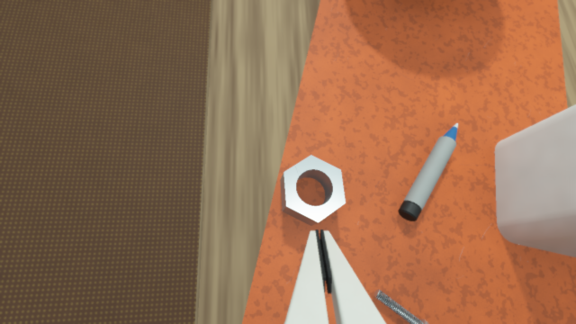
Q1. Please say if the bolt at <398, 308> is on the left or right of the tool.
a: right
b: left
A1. a

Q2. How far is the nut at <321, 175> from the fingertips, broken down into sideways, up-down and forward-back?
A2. Right by 0.7 centimeters; up by 0.7 centimeters; forward by 6.7 centimeters

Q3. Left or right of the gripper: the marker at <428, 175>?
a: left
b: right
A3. b

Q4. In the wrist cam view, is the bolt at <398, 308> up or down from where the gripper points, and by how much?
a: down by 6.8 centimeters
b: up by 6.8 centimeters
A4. a

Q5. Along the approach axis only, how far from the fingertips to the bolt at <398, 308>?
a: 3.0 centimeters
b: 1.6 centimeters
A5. a

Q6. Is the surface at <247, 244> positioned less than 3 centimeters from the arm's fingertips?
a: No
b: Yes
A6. a

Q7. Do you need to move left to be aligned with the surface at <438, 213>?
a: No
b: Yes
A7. a

